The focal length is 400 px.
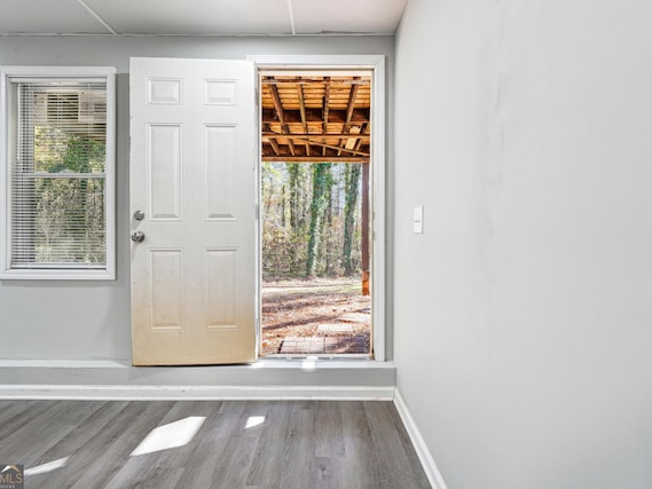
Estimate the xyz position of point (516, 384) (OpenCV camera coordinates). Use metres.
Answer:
(0.47, 0.35, 1.01)

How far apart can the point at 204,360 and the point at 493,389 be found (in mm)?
1969

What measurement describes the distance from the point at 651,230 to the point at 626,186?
87 mm

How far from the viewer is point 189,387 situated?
2.61m

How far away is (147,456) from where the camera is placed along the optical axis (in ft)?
6.33

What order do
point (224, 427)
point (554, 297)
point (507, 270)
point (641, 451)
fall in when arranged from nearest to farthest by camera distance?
point (641, 451) → point (554, 297) → point (507, 270) → point (224, 427)

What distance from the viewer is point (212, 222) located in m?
2.62

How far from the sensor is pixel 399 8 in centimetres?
239

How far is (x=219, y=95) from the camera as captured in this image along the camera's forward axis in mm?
2602

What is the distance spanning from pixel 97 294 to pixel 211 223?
95 centimetres

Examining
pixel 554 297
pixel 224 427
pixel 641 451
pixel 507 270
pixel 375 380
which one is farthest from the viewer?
pixel 375 380

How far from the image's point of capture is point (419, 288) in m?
2.00

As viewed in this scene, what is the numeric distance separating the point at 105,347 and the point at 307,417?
4.84ft

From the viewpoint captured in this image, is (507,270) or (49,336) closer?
(507,270)

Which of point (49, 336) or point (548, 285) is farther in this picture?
point (49, 336)

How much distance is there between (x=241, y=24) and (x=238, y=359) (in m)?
2.15

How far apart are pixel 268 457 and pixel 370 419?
2.22 feet

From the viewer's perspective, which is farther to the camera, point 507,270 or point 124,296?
point 124,296

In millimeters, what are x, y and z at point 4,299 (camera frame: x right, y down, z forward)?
(-2188, 373, 2691)

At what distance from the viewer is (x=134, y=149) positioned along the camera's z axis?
256 centimetres

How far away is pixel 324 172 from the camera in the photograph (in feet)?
26.0

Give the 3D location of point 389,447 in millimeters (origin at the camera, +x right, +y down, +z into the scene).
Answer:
(315, 1018, 2031)

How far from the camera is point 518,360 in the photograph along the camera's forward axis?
3.30 feet
